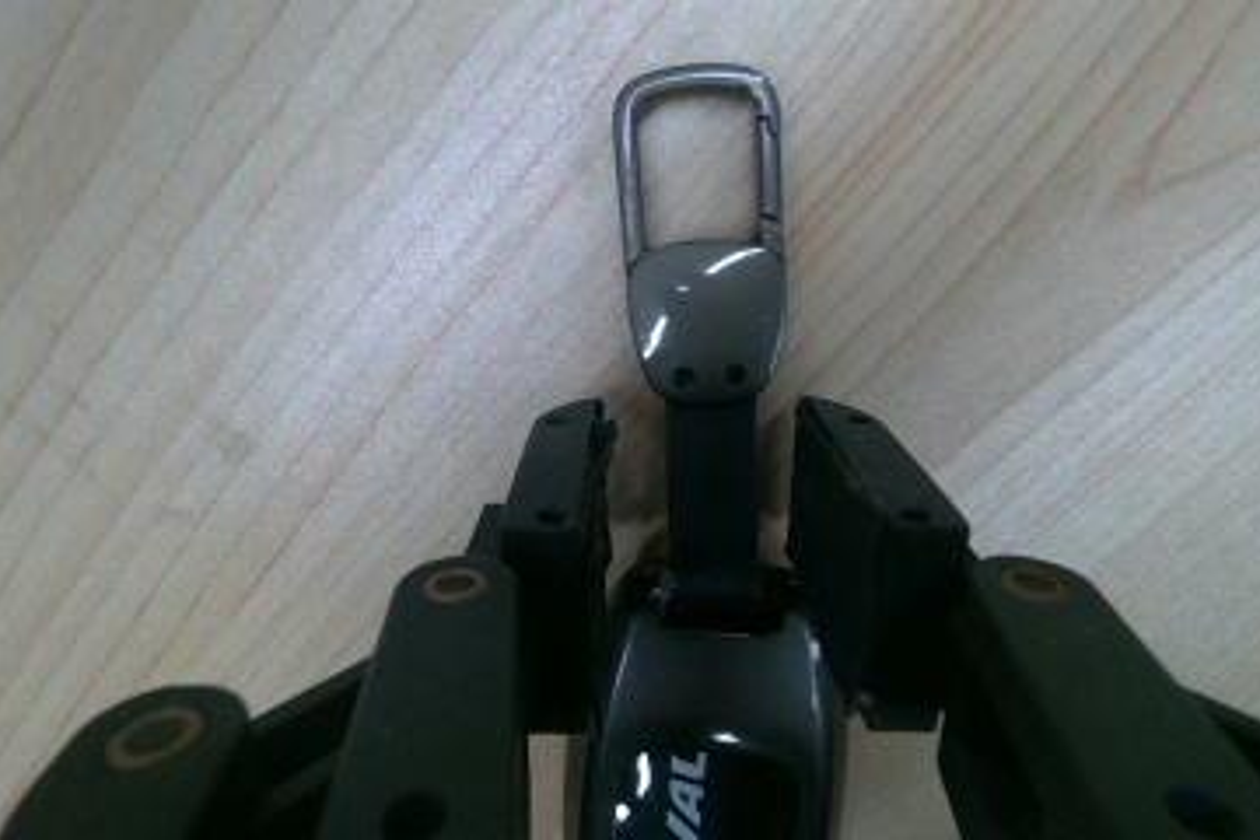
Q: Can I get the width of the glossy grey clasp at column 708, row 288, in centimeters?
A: The glossy grey clasp at column 708, row 288: about 2.0 centimeters.
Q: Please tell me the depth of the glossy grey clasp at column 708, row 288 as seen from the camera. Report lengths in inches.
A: Close to 3.9 inches.
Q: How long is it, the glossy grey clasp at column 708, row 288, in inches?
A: It's 1.7 inches long.
